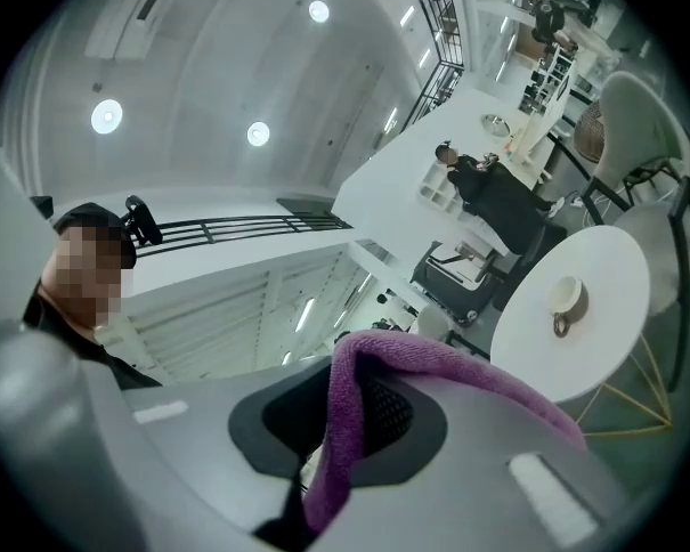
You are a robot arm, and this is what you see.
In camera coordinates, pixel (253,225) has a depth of 9 ft.
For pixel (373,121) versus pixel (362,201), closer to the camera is pixel (362,201).
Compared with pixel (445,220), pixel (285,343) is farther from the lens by 5 ft.
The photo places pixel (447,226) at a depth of 9 ft.
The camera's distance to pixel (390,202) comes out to 11 ft.
